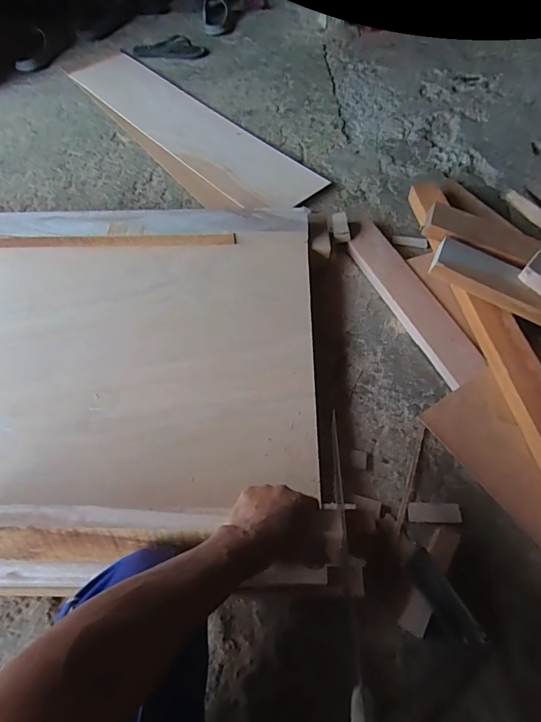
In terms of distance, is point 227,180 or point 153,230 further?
point 227,180

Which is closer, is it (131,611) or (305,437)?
(131,611)

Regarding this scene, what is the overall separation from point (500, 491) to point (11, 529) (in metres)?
0.685

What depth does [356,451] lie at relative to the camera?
72.9 centimetres

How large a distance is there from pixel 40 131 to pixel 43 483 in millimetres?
1168

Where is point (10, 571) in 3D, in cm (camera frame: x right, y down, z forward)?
(-34.4, 27.8, 57.0)

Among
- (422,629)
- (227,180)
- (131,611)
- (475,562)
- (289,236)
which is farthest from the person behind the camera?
(227,180)

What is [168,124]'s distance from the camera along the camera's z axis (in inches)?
52.04

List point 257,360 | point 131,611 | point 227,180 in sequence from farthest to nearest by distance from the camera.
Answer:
point 227,180 > point 257,360 > point 131,611

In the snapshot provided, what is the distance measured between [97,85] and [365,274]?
4.009 feet

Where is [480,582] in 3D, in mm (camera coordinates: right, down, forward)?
(303, 319, 620)

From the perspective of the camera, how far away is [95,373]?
791 millimetres

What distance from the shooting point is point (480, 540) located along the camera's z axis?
64.4 centimetres

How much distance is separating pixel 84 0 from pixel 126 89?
623 millimetres

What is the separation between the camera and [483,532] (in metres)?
0.646

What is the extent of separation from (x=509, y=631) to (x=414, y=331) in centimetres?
50.3

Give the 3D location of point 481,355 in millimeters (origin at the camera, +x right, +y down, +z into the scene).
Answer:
(376, -10, 767)

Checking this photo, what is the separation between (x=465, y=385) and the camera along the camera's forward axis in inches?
29.81

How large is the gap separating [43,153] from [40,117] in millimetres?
205

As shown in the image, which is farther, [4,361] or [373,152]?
[373,152]

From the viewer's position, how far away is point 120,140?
1282mm

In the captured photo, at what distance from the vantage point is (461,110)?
1315 millimetres

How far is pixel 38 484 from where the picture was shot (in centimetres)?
65.7
